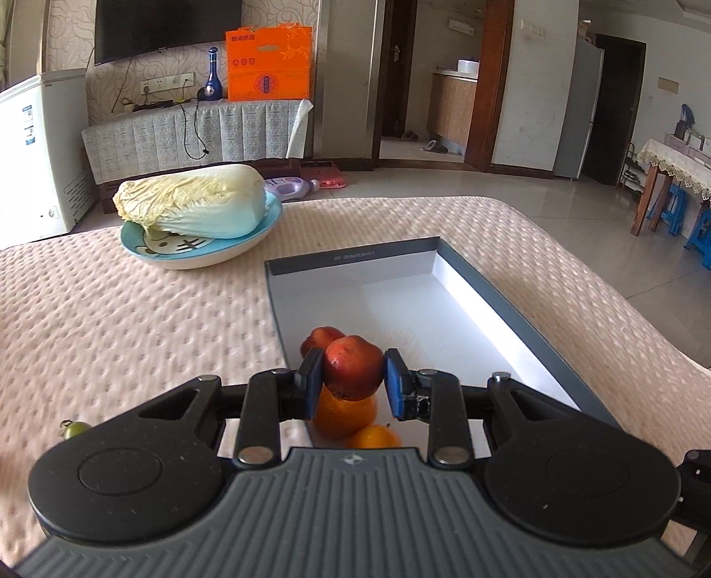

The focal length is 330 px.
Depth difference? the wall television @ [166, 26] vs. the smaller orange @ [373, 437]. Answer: The offset in depth of the wall television @ [166, 26] relative to the smaller orange @ [373, 437] is 105cm.
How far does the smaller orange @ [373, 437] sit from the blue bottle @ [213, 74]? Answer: A straight line from the blue bottle @ [213, 74] to the smaller orange @ [373, 437] would be 191cm long.
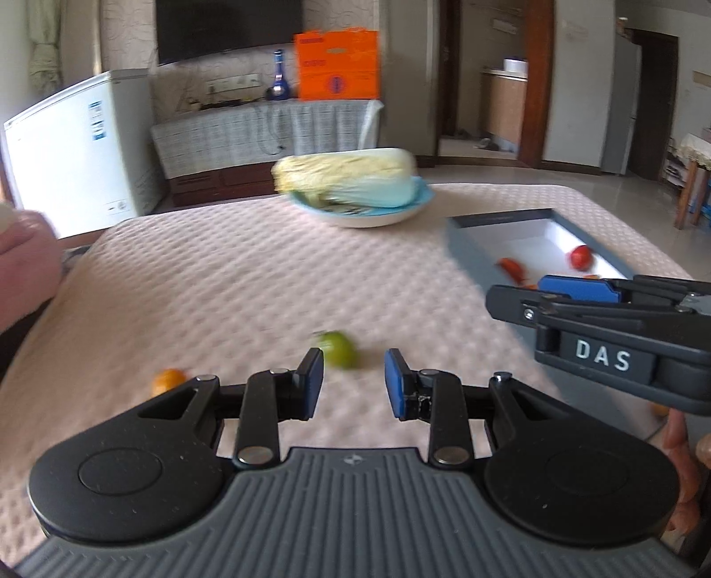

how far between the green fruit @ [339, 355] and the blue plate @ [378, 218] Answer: Taking depth into account, the green fruit @ [339, 355] and the blue plate @ [378, 218] are 21cm apart.
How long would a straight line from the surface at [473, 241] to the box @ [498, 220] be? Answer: Going straight from the surface at [473, 241] to the box @ [498, 220] covers 9cm.
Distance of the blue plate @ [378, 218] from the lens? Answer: The estimated depth of the blue plate @ [378, 218] from the camera is 39cm.
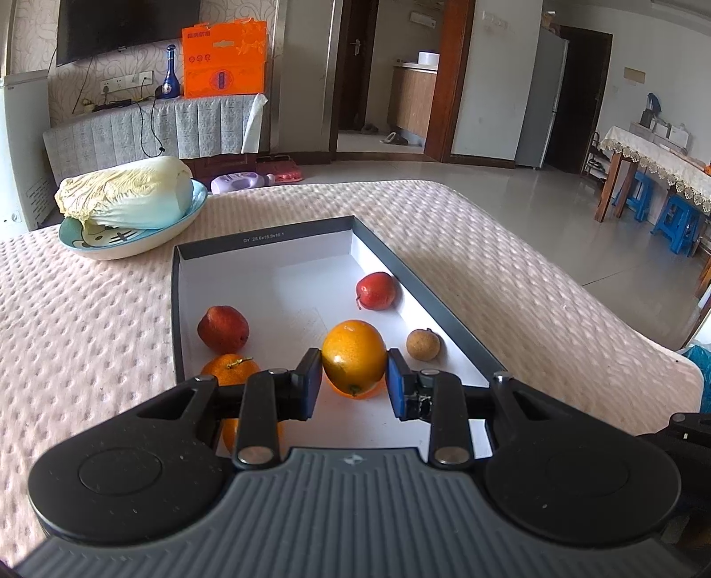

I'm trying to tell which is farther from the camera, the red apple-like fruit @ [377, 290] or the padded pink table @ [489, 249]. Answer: Of the two, the red apple-like fruit @ [377, 290] and the padded pink table @ [489, 249], the farther is the padded pink table.
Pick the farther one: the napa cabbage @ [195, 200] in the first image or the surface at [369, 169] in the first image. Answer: Comparing the napa cabbage @ [195, 200] in the first image with the surface at [369, 169] in the first image, the object at greater depth is the surface at [369, 169] in the first image.
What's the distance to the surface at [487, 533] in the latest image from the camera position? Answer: The surface at [487, 533] in the latest image sits 4cm from the camera.
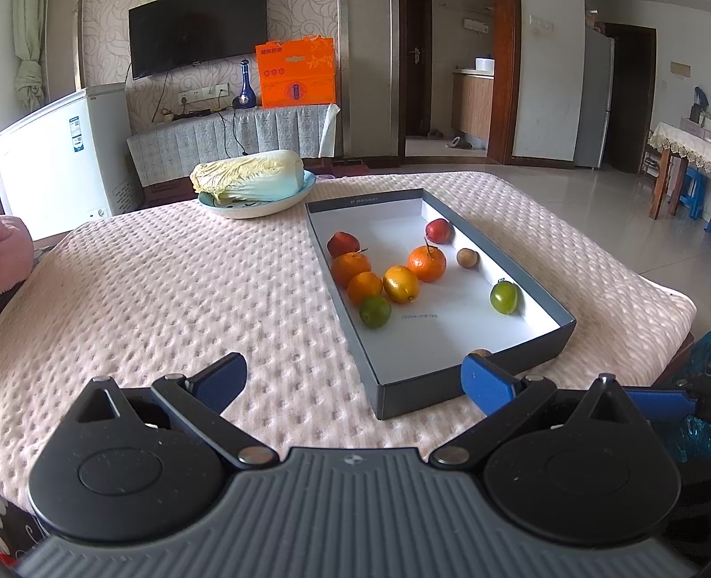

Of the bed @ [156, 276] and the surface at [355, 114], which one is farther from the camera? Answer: Measured from the camera, the farther of the surface at [355, 114] and the bed @ [156, 276] is the surface at [355, 114].
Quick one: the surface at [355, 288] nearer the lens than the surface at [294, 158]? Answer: Yes.
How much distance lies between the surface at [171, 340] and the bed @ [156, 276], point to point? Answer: The 3D distance between the surface at [171, 340] and the bed @ [156, 276] comes to 13cm.
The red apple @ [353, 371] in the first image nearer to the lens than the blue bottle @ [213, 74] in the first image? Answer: Yes.
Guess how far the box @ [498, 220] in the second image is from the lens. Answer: The distance from the camera to the box @ [498, 220] in the second image comes out to 38cm.
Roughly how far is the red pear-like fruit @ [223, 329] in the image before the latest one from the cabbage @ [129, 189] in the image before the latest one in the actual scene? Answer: The vector from the red pear-like fruit @ [223, 329] in the image before the latest one to the cabbage @ [129, 189] in the image before the latest one has a length of 23cm.
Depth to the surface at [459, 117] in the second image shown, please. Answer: The surface at [459, 117] in the second image shown lies at roughly 313cm from the camera.
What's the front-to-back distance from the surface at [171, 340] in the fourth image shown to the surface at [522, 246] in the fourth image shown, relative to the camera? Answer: Taking the surface at [171, 340] in the fourth image shown as the reference, the surface at [522, 246] in the fourth image shown is farther away by 13cm.
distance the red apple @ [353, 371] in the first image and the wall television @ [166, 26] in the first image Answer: Measured point to point, the red apple @ [353, 371] in the first image and the wall television @ [166, 26] in the first image are 208cm apart.
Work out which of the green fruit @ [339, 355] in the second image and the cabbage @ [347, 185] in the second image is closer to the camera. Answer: Comparing the green fruit @ [339, 355] in the second image and the cabbage @ [347, 185] in the second image, the smaller distance from the camera belongs to the green fruit.
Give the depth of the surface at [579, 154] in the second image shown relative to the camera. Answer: The surface at [579, 154] in the second image shown lies at roughly 232cm from the camera.
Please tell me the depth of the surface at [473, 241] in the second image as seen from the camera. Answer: Relative to the camera, the surface at [473, 241] in the second image sits at a depth of 32cm.
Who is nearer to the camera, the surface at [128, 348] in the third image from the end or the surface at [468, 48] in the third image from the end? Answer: Of the surface at [128, 348] in the third image from the end and the surface at [468, 48] in the third image from the end, nearest the camera position is the surface at [128, 348] in the third image from the end.
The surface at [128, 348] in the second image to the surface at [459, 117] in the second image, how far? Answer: The distance separating the surface at [128, 348] in the second image and the surface at [459, 117] in the second image is roughly 365cm.
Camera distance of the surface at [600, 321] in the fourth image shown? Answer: The surface at [600, 321] in the fourth image shown sits 27cm from the camera.
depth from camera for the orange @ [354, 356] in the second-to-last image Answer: The orange @ [354, 356] in the second-to-last image appears at a camera distance of 14cm.
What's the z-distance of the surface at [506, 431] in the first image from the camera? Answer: The distance from the camera to the surface at [506, 431] in the first image comes out to 7cm.
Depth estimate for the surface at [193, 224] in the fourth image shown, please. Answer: In camera coordinates, the surface at [193, 224] in the fourth image shown has a depth of 49cm.
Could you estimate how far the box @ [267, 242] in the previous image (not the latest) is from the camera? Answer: The estimated depth of the box @ [267, 242] in the previous image (not the latest) from the camera is 29cm.
